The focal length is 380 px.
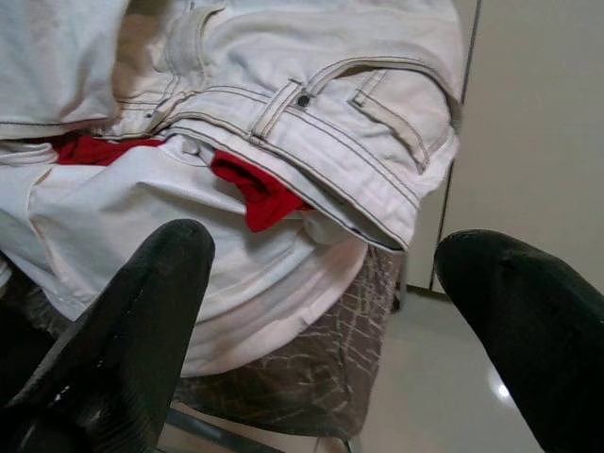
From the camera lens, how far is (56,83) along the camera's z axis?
267 mm

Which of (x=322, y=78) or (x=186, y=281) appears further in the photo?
(x=322, y=78)

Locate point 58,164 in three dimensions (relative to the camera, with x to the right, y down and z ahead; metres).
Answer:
(-0.178, -0.042, 0.283)

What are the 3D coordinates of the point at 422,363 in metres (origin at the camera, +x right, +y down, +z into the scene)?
(0.268, 0.311, 0.843)

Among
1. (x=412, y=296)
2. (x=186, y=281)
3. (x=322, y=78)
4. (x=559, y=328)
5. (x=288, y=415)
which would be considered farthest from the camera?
(x=412, y=296)

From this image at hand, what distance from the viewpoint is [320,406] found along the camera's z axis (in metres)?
0.372

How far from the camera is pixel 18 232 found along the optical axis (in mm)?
290

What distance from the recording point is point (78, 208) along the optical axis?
0.802ft

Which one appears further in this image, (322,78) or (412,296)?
(412,296)

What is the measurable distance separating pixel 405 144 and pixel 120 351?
0.223 metres

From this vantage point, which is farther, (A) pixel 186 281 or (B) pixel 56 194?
(B) pixel 56 194

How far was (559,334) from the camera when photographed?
65 mm

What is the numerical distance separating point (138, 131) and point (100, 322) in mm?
242

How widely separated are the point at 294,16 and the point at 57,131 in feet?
0.624

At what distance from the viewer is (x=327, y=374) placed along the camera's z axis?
384 mm

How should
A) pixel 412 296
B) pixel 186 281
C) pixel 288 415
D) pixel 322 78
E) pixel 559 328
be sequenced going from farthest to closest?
pixel 412 296 → pixel 288 415 → pixel 322 78 → pixel 186 281 → pixel 559 328

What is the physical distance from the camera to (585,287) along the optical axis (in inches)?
2.63

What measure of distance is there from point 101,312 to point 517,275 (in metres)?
0.076

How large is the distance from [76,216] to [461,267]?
0.796 ft

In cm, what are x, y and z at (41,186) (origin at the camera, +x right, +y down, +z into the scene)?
(-17.5, -2.4, 26.0)

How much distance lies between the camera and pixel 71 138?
0.979 ft

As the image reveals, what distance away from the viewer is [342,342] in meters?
0.407

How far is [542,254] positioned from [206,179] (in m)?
0.204
